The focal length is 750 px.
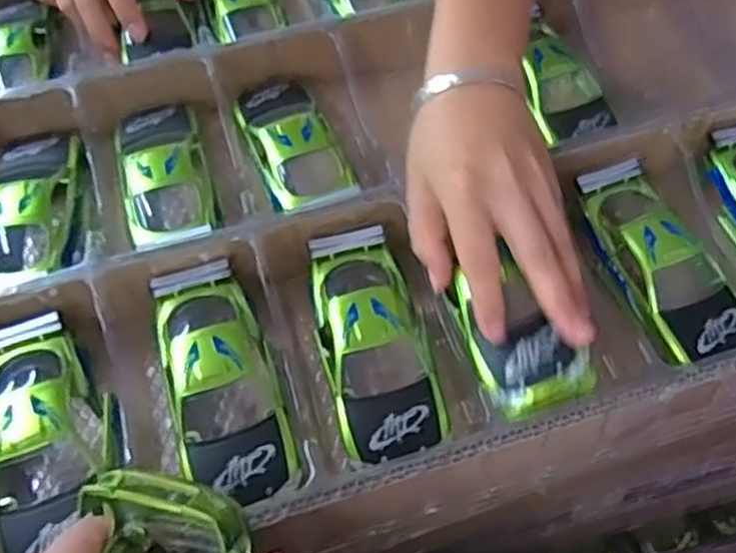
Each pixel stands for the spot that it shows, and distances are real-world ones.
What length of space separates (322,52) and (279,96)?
40mm

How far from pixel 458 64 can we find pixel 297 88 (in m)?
0.14

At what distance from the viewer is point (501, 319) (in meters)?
0.34

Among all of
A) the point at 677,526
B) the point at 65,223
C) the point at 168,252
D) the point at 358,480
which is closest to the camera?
the point at 358,480

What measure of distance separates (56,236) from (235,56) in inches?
6.14

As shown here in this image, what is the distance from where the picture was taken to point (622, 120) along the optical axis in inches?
17.87

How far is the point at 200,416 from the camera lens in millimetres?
386

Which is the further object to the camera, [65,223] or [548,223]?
[65,223]

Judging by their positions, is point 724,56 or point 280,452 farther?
point 724,56

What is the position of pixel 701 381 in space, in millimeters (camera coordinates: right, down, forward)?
(157, 49, 332)

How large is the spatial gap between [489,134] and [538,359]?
106mm

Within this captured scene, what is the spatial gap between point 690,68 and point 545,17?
0.11 metres

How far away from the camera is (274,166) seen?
1.461ft

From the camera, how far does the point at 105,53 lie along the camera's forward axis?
542mm

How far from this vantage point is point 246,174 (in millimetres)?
483

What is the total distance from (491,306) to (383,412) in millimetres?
75

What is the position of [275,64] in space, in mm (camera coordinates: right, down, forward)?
(-56, -135, 493)

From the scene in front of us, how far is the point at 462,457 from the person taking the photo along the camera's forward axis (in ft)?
1.05

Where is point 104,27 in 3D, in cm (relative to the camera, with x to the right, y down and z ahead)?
(-17.5, -16.7, 53.4)

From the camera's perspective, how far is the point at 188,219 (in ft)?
1.55

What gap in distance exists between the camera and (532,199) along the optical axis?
13.53 inches

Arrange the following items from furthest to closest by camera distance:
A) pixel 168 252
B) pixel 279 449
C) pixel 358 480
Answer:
pixel 168 252 → pixel 279 449 → pixel 358 480

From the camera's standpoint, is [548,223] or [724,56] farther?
[724,56]
